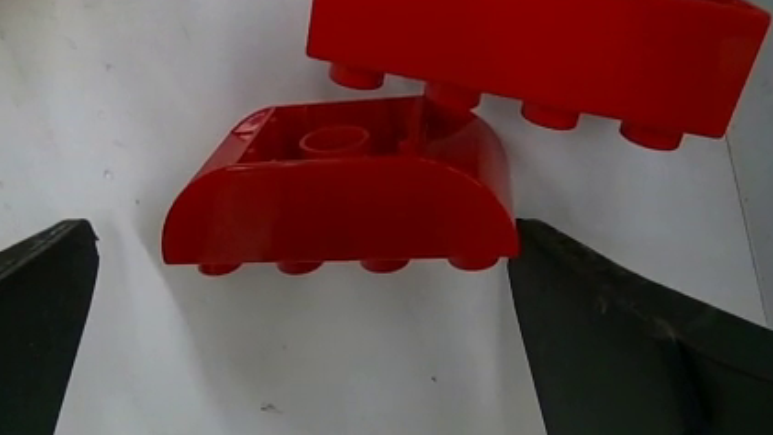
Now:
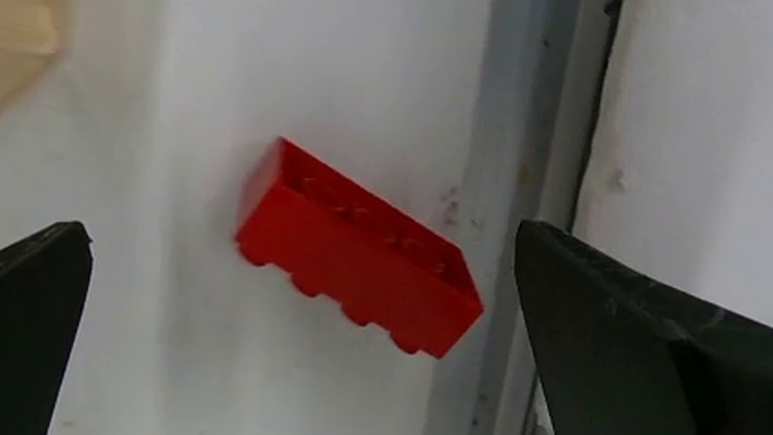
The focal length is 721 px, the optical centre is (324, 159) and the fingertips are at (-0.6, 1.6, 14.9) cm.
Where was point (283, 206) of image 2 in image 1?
out of view
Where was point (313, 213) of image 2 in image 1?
out of view
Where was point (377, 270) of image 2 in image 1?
[552, 21]
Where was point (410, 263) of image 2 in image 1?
out of view
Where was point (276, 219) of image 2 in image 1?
out of view
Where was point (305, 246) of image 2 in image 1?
[427, 27]
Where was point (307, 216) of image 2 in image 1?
out of view
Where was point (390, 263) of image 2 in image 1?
[575, 5]
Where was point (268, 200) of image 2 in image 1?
out of view
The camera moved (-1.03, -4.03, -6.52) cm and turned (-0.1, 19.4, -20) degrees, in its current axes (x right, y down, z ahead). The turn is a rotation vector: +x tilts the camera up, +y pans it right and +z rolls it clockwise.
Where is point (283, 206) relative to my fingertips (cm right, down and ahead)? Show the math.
Same point in image 1: out of view, so can't triangulate
Estimated depth ≈ 16.7 cm
Right of the camera = (x - centre x) · depth / focal length = (283 - 324) · 16.7 / 721 = -0.9 cm
Down from the camera = (y - centre y) · depth / focal length = (206 - 159) · 16.7 / 721 = 1.1 cm
Offset = (right, down, depth) - fingertips = (-0.9, 1.1, 16.7) - (-0.6, 1.6, 14.9) = (-0.3, -0.5, 1.8) cm
Between the fingers? no
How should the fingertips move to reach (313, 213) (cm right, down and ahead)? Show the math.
Same point in image 1: out of view, so can't triangulate
Estimated depth ≈ 16.7 cm
Right of the camera = (x - centre x) · depth / focal length = (313 - 324) · 16.7 / 721 = -0.3 cm
Down from the camera = (y - centre y) · depth / focal length = (213 - 159) · 16.7 / 721 = 1.3 cm
Offset = (right, down, depth) - fingertips = (-0.3, 1.3, 16.7) - (-0.6, 1.6, 14.9) = (0.3, -0.3, 1.8) cm
Between the fingers? maybe
